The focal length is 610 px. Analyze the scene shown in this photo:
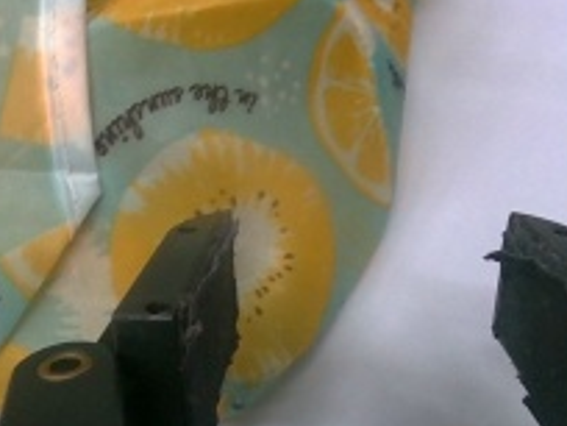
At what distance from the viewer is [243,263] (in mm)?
116

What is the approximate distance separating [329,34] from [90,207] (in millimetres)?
61

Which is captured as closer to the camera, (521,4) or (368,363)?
(368,363)

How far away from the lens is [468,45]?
203mm

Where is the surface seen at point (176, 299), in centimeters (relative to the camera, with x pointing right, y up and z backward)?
(-1.3, -1.0, -7.1)

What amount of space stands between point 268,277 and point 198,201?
0.019m

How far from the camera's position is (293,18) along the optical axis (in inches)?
4.81

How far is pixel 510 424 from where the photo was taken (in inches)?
4.59

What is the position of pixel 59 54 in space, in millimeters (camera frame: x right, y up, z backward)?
(-38, 27, -104)

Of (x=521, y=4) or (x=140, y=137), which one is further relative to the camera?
(x=521, y=4)

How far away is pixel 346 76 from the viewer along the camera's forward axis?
13.5 centimetres

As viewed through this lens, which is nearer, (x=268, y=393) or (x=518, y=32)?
(x=268, y=393)

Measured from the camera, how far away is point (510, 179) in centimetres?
16.1

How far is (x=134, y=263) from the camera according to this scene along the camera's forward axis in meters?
0.110

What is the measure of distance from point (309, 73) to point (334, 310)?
0.050m

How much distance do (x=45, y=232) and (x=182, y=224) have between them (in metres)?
0.023

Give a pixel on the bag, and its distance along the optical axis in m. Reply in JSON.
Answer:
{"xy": [65, 109], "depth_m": 0.104}

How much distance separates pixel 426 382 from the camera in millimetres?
123
